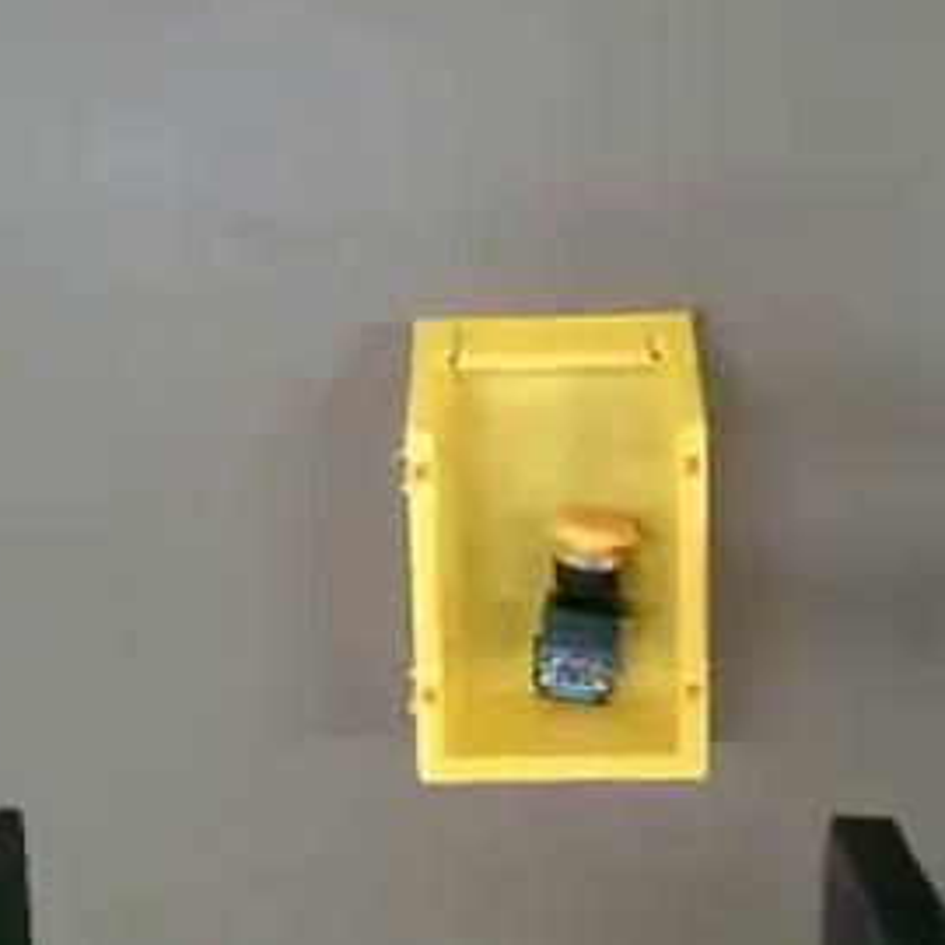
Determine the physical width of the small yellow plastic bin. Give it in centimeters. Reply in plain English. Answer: Around 11.8 cm, I'd say.
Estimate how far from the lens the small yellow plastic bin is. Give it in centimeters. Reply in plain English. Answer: Approximately 55.5 cm.
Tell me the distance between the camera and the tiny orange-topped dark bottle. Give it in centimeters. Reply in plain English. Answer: It's 58.3 cm away.
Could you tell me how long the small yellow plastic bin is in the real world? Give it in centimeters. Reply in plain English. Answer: About 19.3 cm.
